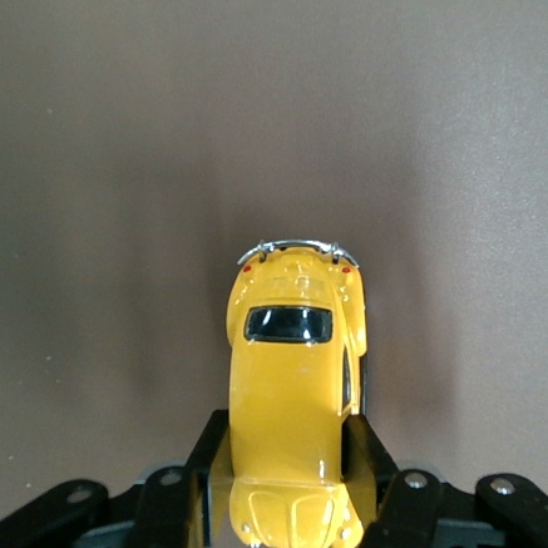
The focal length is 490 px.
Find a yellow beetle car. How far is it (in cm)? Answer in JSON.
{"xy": [296, 306], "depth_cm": 13.7}
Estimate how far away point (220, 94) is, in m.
0.167
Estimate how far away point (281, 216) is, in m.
0.169
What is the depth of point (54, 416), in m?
0.190
